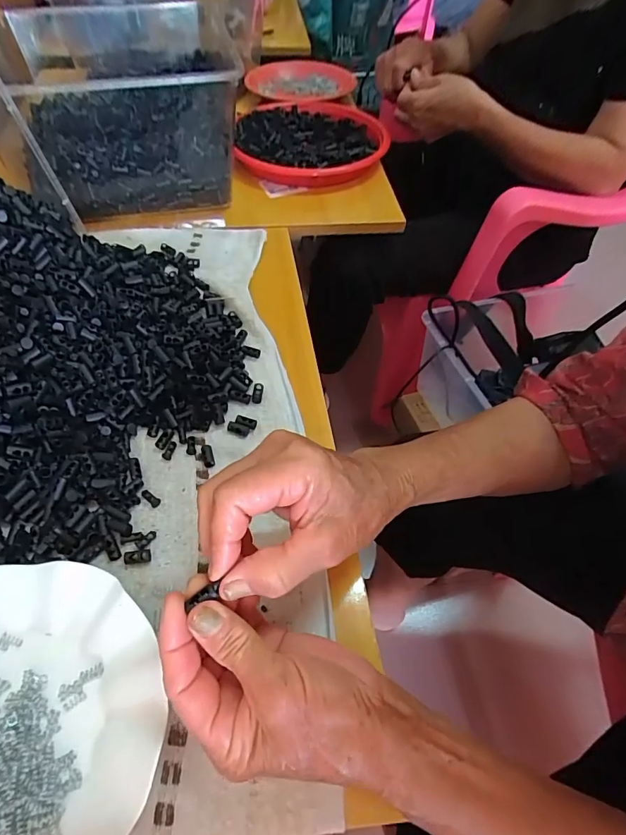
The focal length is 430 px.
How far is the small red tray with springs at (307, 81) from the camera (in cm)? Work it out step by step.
Edge pixels: (244, 81), (356, 81)
Actual span ~ 21.5 cm
Span in the image = 356 - 244 = 112 px
Distance from the camera = focal length * actual span / span in the image = 430 * 21.5 / 112 = 82.5 cm
